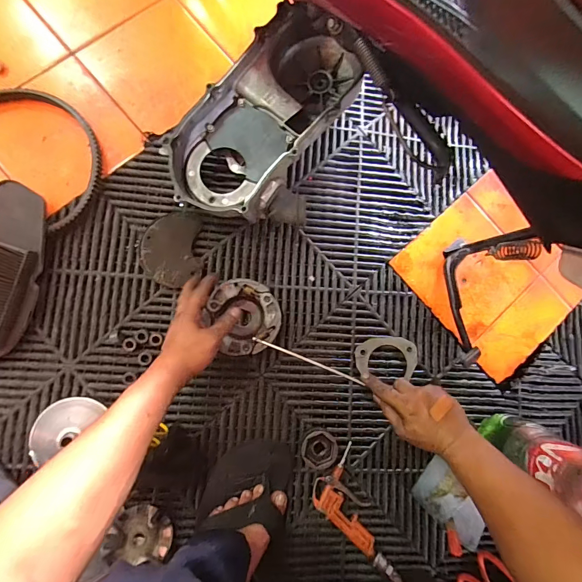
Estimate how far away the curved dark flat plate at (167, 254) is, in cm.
56.0
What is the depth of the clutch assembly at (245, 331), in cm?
55.8
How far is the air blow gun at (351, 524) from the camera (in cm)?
53.0
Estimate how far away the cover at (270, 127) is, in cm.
56.8
